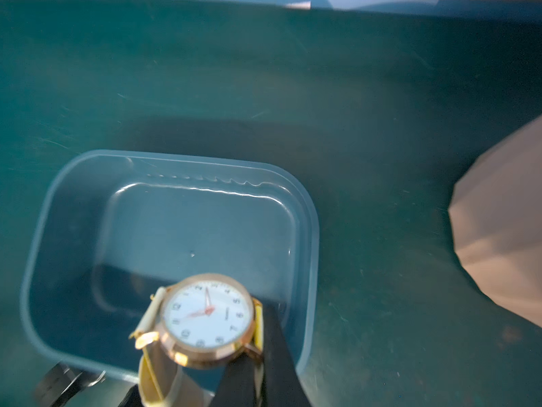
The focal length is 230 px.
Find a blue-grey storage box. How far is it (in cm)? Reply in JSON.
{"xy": [147, 219], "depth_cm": 25.1}
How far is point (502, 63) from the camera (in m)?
0.235
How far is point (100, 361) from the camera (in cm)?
17.7
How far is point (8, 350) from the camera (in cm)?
25.7
